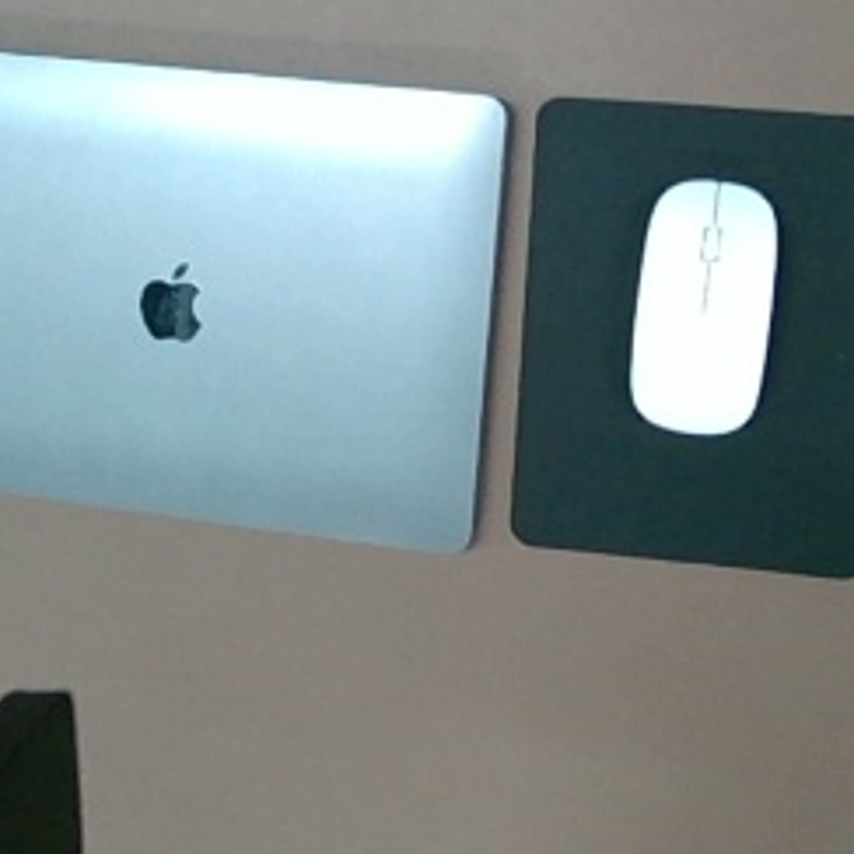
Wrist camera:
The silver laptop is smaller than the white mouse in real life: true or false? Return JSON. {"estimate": "false"}
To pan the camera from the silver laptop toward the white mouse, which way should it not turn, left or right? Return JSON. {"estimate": "left"}
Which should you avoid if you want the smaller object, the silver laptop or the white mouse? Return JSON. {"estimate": "the silver laptop"}
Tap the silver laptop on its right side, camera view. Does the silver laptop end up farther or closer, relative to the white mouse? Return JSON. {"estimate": "farther"}
